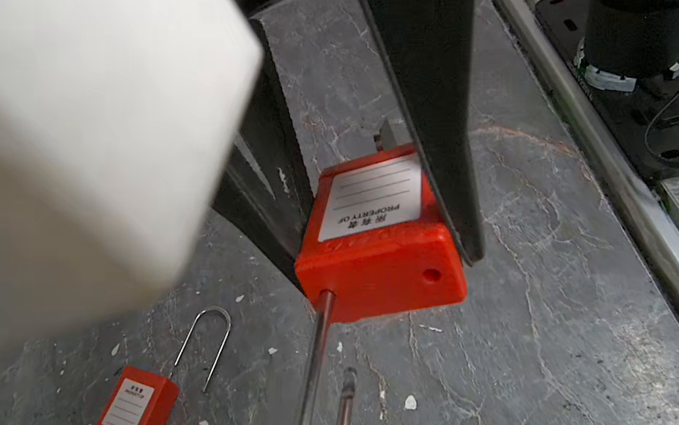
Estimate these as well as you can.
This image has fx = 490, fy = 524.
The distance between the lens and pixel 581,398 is 279 mm.
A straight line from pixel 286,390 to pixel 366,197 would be 219 mm long.
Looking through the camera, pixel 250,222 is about 119 mm away.
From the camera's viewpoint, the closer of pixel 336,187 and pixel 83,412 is pixel 336,187.
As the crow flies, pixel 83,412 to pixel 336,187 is 308 mm.
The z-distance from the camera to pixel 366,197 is 134 mm.
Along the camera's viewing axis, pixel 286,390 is 318 mm out.
